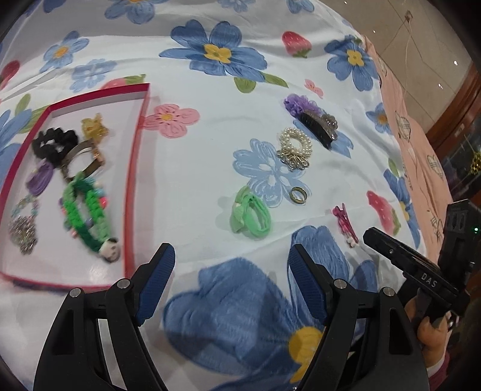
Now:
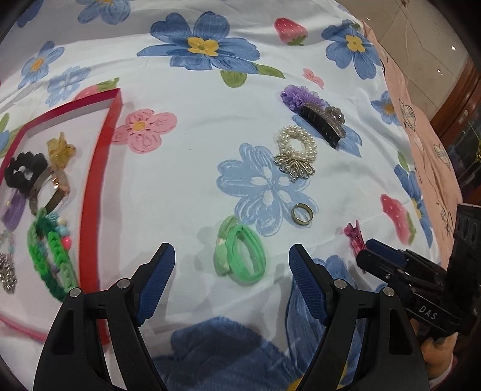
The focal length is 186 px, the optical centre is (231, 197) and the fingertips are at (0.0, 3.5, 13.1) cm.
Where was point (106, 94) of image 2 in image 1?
[136, 87]
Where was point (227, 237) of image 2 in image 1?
[242, 202]
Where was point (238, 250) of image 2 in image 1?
[250, 212]
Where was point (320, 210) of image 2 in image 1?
[313, 194]
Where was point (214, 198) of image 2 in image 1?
[230, 176]
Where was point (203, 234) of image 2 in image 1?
[222, 202]
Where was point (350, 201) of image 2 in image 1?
[339, 190]
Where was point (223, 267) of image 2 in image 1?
[239, 222]
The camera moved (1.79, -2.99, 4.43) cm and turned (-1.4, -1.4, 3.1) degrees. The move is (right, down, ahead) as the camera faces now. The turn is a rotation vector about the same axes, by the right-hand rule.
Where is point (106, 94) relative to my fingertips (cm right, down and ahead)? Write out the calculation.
Match in image 1: (136, 87)
Lens distortion: too large to triangulate
Depth by eye ≈ 18.2 cm
Right of the camera ≈ -17.2 cm
Down from the camera ≈ -14.2 cm
From the fingertips = (right, down, depth) − fingertips = (-17.2, -14.2, 18.2) − (0.0, 3.5, 13.1) = (-17.2, -17.7, 5.1) cm
Is that point where the fingertips would close? no
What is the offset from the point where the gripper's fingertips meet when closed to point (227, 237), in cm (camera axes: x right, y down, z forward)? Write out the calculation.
Match in image 1: (242, 202)
Lens distortion: small
With the camera's turn undone = (242, 202) rotated by (1.4, 1.4, -3.1) degrees = (247, 197)
Parallax in y = 197 − 237 = -40 px
Pixels from centre = 197 − 197 = 0 px
Depth = (focal length × move down − pixels from centre × move ahead) / parallax = (186 × (-2.99) − 0 × 4.43) / (-40) = (-556.14 − 0) / (-40) = -556.14 / (-40) = 13.9 cm
Right of the camera = (x − centre x) × depth / focal length = (227 − 231) × 13.9 / 186 = -0.3 cm
Down from the camera = (y − centre y) × depth / focal length = (237 − 197) × 13.9 / 186 = 3.0 cm
From the fingertips = (right, down, depth) − fingertips = (-0.3, 3.0, 13.9) − (0.0, 3.5, 13.1) = (-0.3, -0.5, 0.8) cm
Is that point where the fingertips would close? maybe
